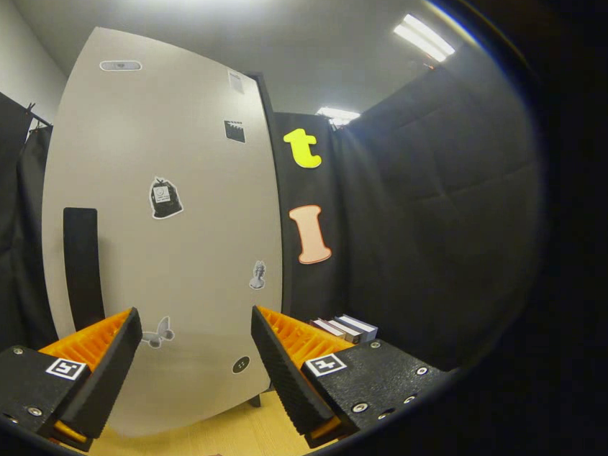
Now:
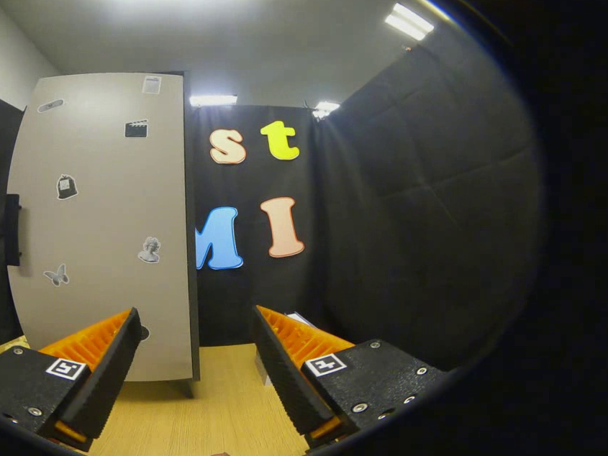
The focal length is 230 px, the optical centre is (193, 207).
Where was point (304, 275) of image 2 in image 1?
[331, 281]
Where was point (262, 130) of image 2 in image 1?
[285, 138]
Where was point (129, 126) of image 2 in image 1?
[228, 126]
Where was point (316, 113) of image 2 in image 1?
[332, 121]
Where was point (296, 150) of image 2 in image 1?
[318, 159]
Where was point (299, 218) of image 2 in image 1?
[325, 225]
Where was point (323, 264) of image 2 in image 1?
[347, 270]
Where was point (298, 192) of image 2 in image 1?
[323, 200]
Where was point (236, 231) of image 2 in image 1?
hidden
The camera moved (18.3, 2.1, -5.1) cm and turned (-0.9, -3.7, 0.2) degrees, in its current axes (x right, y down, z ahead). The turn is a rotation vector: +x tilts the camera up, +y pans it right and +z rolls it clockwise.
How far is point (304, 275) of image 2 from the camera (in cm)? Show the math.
Same point in image 1: (331, 281)
Lens distortion: too large to triangulate
Estimated depth ≈ 84.4 cm
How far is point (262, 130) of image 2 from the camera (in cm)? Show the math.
Same point in image 1: (285, 138)
Lens distortion: too large to triangulate
Estimated depth ≈ 103.8 cm
